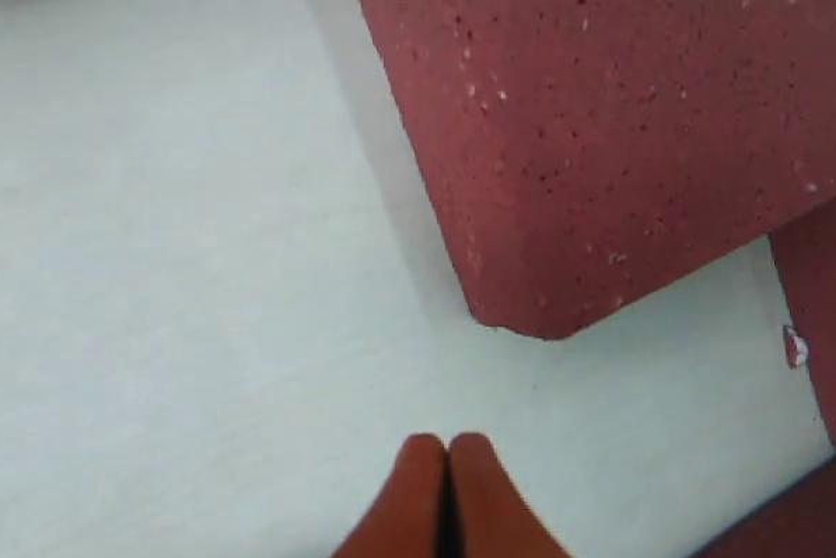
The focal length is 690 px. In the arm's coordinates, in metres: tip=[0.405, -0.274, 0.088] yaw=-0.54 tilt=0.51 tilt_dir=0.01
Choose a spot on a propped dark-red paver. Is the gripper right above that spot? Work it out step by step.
Propped dark-red paver: pixel (604, 146)
Where the gripper would land: (310, 385)
Gap right in the image ~ 0.060 m
Gap up in the image ~ 0.065 m
Image right, in the arm's axes = (cos(yaw), sin(yaw)) = (cos(-0.54), sin(-0.54)) = (0.858, -0.514)
Image up, in the arm's axes = (-sin(yaw), cos(yaw)) = (0.514, 0.858)
Move = gap right * image right + gap up * image up = 0.060 * (0.858, -0.514) + 0.065 * (0.514, 0.858) = (0.085, 0.025) m
Goal = tip + move = (0.405, -0.274) + (0.085, 0.025) = (0.490, -0.249) m
Distance to move = sqrt(0.085**2 + 0.025**2) = 0.089 m
Lined up (within 0.02 m)? 0.089 >= 0.02, so no
